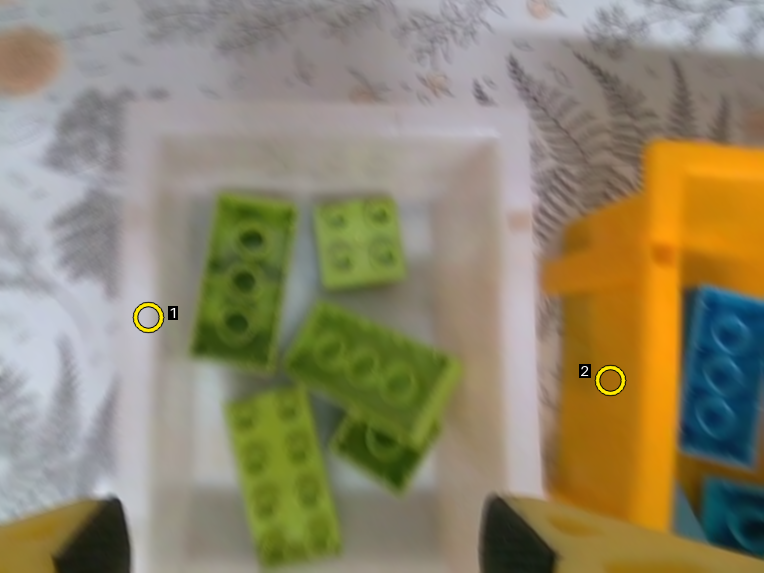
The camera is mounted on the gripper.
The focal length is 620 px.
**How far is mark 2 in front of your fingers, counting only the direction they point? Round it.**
11 cm.

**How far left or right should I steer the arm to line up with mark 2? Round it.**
About 11 cm to the right, I think.

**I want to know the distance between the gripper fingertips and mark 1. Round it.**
Estimated at 10 cm.

